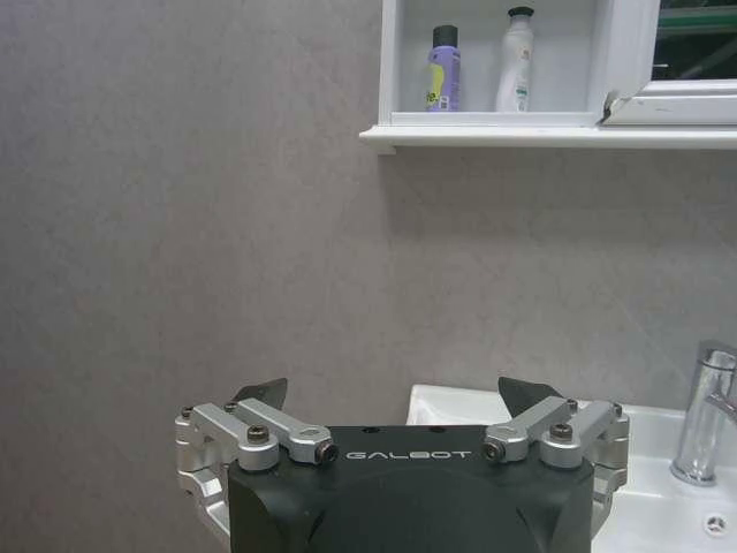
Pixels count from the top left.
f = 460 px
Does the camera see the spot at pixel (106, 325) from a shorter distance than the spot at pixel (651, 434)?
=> No.
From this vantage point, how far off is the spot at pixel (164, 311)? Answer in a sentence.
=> The z-distance from the camera to the spot at pixel (164, 311) is 80.7 centimeters.
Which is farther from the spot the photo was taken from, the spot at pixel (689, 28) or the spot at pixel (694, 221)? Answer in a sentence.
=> For the spot at pixel (689, 28) versus the spot at pixel (694, 221), the deeper object is the spot at pixel (694, 221).
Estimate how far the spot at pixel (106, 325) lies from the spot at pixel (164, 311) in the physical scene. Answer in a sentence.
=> Going straight from the spot at pixel (164, 311) to the spot at pixel (106, 325) covers 12.7 centimeters.
